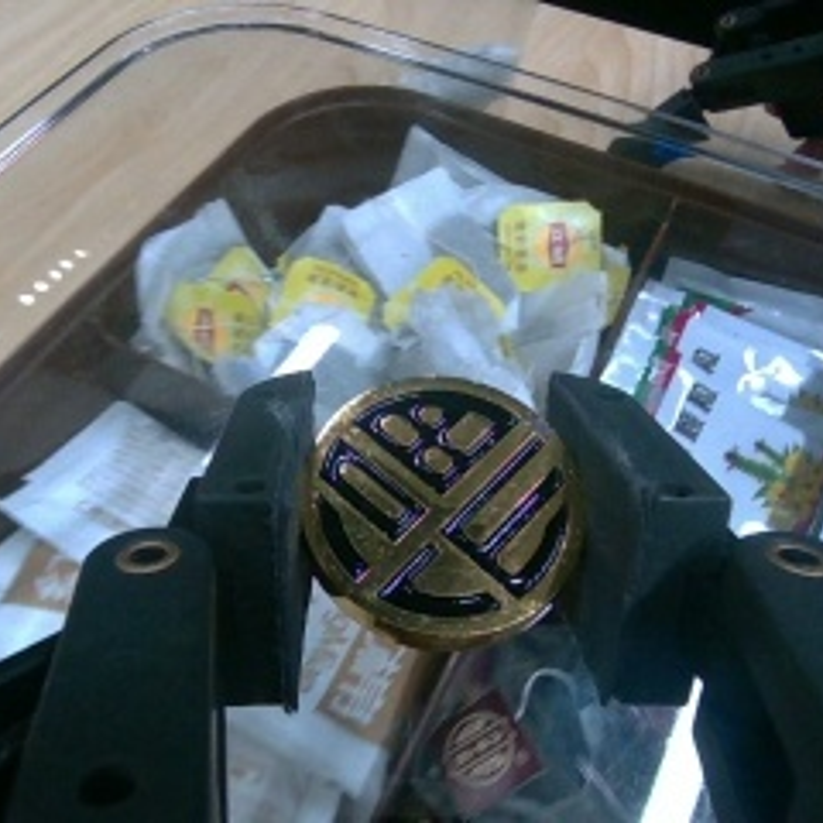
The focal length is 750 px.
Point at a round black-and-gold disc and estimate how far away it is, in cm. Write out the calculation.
Pixel: (440, 512)
Edges: (444, 378), (444, 649)
Size in the image = 649 - 378 = 271 px
Physical size ≈ 3.4 cm
Depth = focal length · physical size / size in the image = 750 · 3.4 / 271 = 9.4 cm
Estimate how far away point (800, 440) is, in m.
0.190
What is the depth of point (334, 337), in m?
0.214
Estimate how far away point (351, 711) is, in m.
0.162
